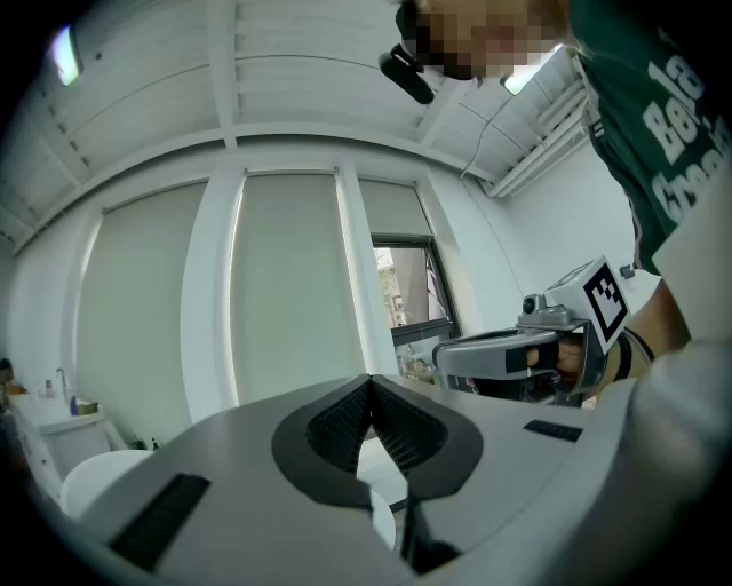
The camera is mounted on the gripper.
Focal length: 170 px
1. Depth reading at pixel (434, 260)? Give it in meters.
around 1.47 m
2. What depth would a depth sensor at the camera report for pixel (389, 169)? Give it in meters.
around 1.39 m
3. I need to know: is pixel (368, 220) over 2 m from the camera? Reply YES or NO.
NO
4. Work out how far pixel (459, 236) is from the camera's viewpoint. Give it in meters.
around 1.29 m
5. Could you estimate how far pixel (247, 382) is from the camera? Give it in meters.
around 0.78 m
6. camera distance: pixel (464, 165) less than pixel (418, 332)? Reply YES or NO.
NO
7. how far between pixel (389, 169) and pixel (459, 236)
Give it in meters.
around 0.87 m
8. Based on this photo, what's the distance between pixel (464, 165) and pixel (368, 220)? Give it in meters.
around 1.34 m
